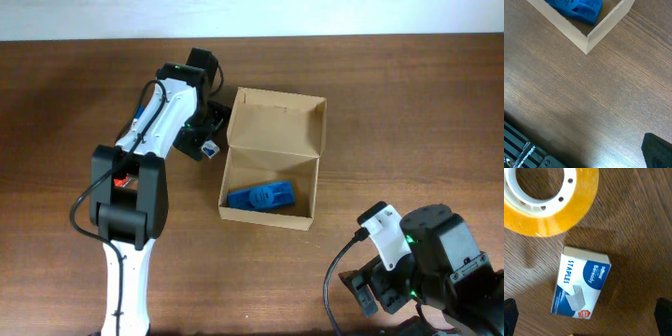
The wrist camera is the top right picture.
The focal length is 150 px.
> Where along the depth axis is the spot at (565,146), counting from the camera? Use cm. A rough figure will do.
It's 32 centimeters away.
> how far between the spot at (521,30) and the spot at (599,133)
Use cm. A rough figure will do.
Roughly 29 centimeters.
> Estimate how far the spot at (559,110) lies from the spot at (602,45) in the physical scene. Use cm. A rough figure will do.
Around 17 centimeters.
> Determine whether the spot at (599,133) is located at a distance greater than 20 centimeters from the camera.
yes
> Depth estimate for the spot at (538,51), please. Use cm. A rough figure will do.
Roughly 33 centimeters from the viewpoint.
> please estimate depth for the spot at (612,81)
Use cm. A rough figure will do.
Looks like 33 centimeters.
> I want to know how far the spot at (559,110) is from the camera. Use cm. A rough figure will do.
Estimated at 32 centimeters.
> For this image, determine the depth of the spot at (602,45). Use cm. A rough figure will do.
Estimated at 34 centimeters.
